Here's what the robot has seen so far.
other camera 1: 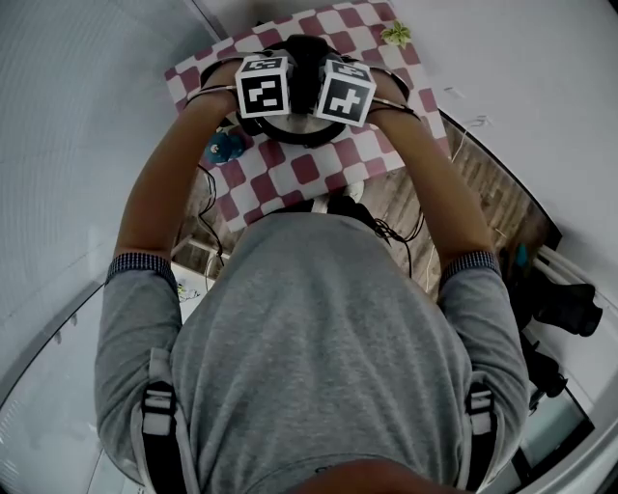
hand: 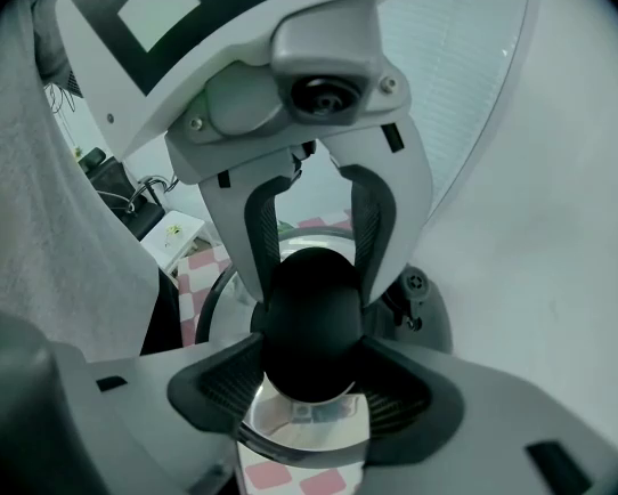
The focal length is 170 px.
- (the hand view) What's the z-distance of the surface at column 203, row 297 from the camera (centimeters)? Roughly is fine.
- 38 centimeters
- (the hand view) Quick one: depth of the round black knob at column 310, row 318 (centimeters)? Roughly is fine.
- 7 centimeters
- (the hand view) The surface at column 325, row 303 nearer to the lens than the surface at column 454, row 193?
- yes
